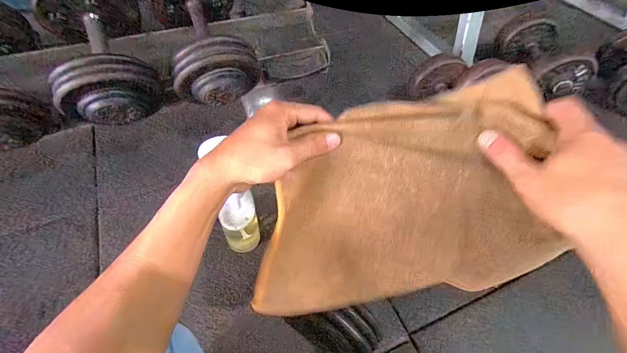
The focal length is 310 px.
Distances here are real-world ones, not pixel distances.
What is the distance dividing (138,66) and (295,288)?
0.51 meters

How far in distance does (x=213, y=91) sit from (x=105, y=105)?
18.5cm

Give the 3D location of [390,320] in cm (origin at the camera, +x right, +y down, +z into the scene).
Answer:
(14.0, 26.3, 56.5)

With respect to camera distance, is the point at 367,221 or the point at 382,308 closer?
the point at 367,221

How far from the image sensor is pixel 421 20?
45.81 inches

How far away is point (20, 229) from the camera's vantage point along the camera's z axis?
0.63 meters

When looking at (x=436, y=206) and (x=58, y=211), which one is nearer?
(x=436, y=206)

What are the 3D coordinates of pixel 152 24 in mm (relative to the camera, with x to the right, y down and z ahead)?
(-326, -308, 625)

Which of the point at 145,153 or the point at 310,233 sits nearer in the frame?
the point at 310,233

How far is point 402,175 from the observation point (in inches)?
11.74

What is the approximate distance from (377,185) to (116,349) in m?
0.25

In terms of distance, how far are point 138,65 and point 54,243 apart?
430 mm

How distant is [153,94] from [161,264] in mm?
487

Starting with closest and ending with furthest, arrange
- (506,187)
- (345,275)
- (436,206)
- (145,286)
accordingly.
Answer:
(145,286), (506,187), (436,206), (345,275)

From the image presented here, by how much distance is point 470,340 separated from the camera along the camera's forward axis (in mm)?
555

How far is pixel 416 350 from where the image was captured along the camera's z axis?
1.792ft

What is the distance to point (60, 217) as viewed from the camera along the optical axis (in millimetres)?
659

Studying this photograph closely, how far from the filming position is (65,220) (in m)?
0.67

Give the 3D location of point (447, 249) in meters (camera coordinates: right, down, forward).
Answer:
(0.127, 0.069, 0.292)

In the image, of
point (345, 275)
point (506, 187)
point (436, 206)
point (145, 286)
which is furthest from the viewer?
point (345, 275)

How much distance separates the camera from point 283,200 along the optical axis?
0.985ft

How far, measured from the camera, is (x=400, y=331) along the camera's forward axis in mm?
559

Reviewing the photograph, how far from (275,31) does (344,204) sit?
1.994 feet
